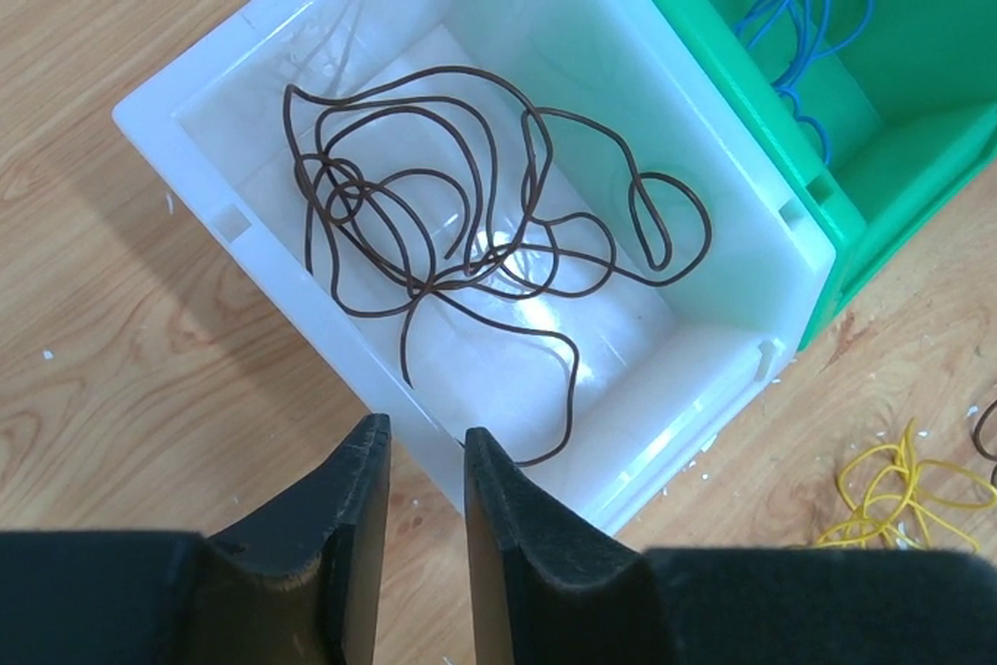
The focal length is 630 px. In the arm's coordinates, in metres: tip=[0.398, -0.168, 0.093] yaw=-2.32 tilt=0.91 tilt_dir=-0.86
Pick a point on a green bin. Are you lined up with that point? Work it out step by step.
Green bin: at (921, 98)
Where the gripper would land if lowered vertically: (426, 436)
Error right in the picture ≈ 0.193 m
Error up in the picture ≈ 0.122 m
Picture right, in the arm's axes = (cos(yaw), sin(yaw)) = (cos(-2.32), sin(-2.32)) = (-0.681, -0.732)
Picture up, in the arm's axes = (-sin(yaw), cos(yaw)) = (0.732, -0.681)
Move = error right × picture right + error up × picture up = 0.193 × (-0.681, -0.732) + 0.122 × (0.732, -0.681) = (-0.042, -0.224) m
Target = tip + move = (0.398, -0.168) + (-0.042, -0.224) = (0.356, -0.392) m
Distance to move = √((-0.042)² + (-0.224)²) = 0.228 m
Lined up (within 0.02 m)? 0.228 ≥ 0.02, so no
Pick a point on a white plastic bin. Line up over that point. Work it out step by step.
White plastic bin: at (688, 344)
Where the gripper would land if lowered vertically: (426, 436)
Error right in the picture ≈ 0.103 m
Error up in the picture ≈ 0.027 m
Picture right, in the arm's axes = (cos(yaw), sin(yaw)) = (cos(-2.32), sin(-2.32)) = (-0.681, -0.732)
Picture up, in the arm's axes = (-sin(yaw), cos(yaw)) = (0.732, -0.681)
Move = error right × picture right + error up × picture up = 0.103 × (-0.681, -0.732) + 0.027 × (0.732, -0.681) = (-0.050, -0.094) m
Target = tip + move = (0.398, -0.168) + (-0.050, -0.094) = (0.348, -0.262) m
Distance to move = √((-0.050)² + (-0.094)²) = 0.106 m
Lined up before the move (within 0.02 m)? 0.106 ≥ 0.02, so no
